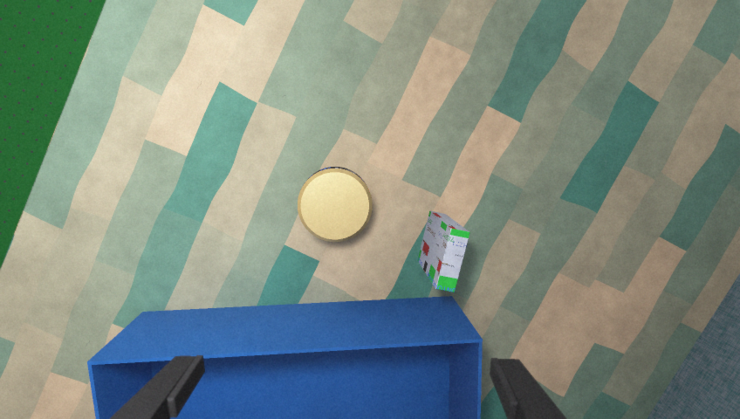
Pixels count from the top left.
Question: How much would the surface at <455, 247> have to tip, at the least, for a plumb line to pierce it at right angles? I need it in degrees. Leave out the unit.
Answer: 0

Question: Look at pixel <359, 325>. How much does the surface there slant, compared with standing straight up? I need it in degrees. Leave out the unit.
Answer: 0

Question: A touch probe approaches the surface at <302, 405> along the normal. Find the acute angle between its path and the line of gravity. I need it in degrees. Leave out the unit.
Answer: 0

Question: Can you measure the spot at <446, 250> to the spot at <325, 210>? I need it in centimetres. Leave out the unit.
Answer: 14

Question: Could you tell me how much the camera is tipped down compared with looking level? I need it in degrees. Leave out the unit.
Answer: 79

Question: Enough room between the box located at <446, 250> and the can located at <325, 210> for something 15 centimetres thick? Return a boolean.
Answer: False

